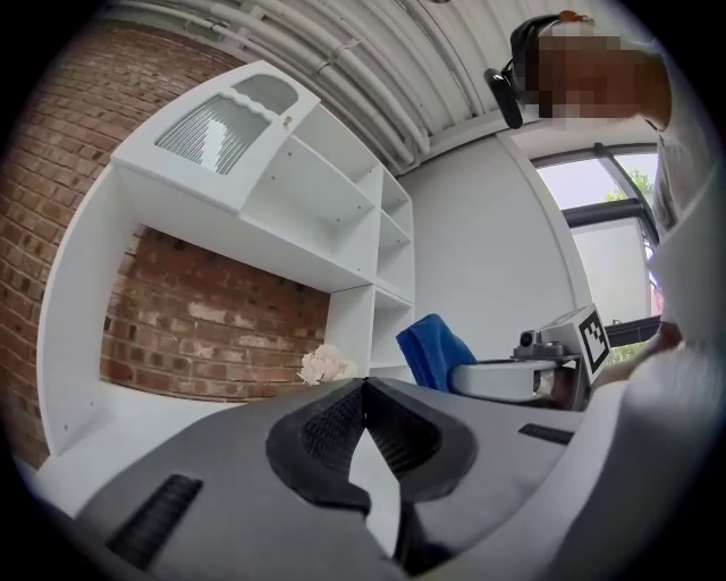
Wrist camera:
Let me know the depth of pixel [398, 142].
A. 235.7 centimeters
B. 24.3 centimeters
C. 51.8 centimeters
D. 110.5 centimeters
D.
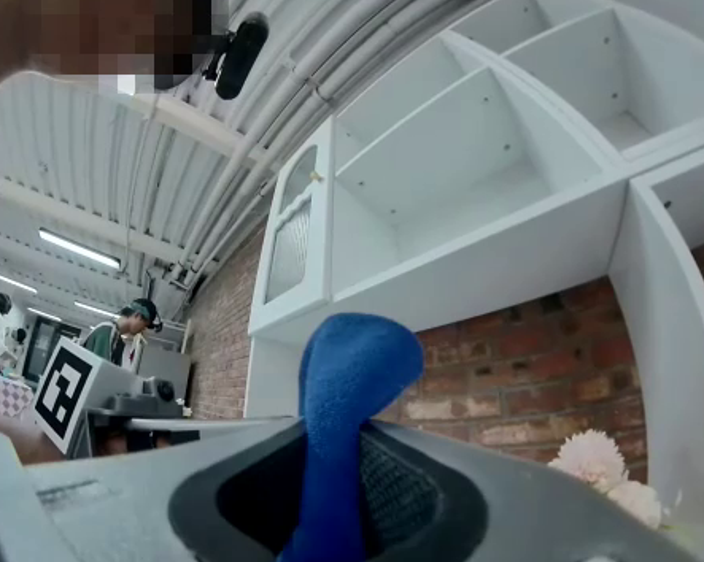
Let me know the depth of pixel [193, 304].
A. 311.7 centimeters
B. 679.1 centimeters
A.
